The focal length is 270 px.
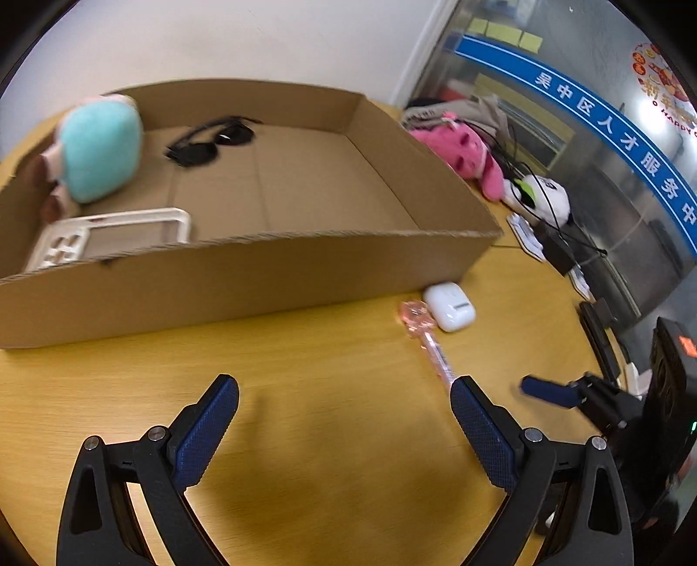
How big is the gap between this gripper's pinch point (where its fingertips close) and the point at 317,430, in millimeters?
46

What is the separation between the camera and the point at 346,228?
0.250m

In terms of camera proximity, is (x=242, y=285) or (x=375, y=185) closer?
(x=242, y=285)

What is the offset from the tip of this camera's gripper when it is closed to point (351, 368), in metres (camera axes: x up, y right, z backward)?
(-0.011, 0.005, -0.043)

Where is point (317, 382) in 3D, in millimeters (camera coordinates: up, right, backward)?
(-51, -17, -160)

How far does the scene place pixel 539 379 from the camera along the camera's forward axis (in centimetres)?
16.9

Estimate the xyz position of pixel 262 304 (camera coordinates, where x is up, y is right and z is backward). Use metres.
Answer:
(-0.003, -0.049, -0.155)

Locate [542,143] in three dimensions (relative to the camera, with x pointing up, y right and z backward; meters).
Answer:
(0.459, 0.581, -0.525)

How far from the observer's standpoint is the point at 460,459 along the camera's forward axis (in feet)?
0.504

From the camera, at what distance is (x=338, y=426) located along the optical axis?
0.148 m

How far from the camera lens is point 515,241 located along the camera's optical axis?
409mm

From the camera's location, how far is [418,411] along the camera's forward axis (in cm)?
16.9

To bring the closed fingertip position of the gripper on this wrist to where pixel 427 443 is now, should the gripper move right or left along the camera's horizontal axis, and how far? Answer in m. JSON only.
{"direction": "right", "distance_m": 0.056}

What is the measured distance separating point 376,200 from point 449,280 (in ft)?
0.435

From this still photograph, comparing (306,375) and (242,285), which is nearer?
(242,285)

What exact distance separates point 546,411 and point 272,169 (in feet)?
1.327

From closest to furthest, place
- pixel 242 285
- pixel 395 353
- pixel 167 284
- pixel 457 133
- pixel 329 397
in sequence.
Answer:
pixel 167 284 < pixel 242 285 < pixel 329 397 < pixel 395 353 < pixel 457 133

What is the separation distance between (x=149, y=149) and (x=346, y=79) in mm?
803

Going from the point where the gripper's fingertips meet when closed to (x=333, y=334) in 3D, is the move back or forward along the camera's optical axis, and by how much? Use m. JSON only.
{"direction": "forward", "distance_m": 0.053}

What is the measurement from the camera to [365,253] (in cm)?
14.3

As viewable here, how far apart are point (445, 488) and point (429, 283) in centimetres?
16.6

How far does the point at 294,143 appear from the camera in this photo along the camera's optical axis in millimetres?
332

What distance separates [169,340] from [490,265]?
0.361 meters

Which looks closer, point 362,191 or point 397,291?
point 397,291

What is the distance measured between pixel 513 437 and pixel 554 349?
30.4 centimetres

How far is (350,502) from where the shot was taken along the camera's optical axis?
0.121m

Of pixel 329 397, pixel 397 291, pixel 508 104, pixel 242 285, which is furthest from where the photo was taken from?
pixel 508 104
